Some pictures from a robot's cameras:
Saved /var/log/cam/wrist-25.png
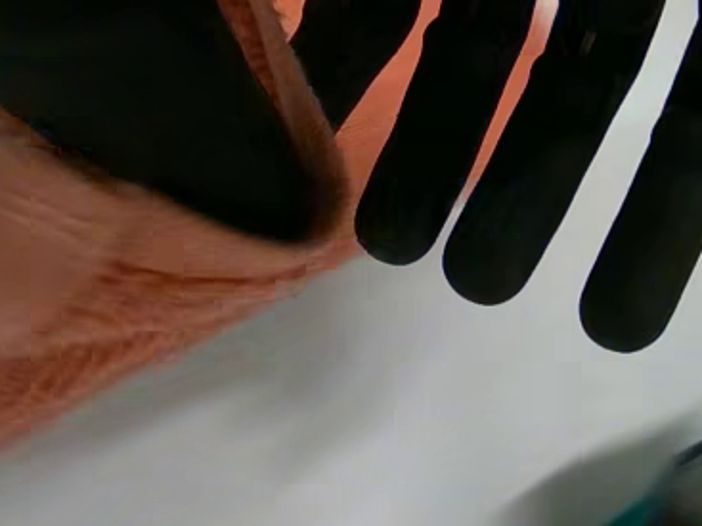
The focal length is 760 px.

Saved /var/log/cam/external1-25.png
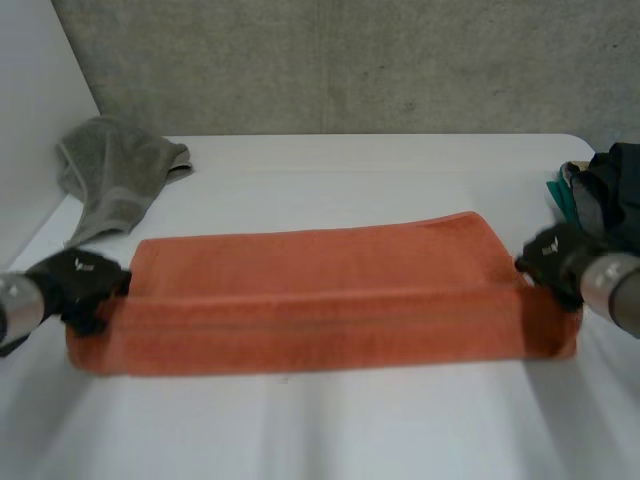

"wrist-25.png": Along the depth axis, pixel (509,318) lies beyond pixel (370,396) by 5.6 cm.
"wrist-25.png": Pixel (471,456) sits 25.9 cm from the camera.
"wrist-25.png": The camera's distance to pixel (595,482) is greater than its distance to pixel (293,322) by 7.3 cm.
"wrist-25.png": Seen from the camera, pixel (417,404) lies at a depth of 24.9 cm.
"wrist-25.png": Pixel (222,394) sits 20.6 cm from the camera.
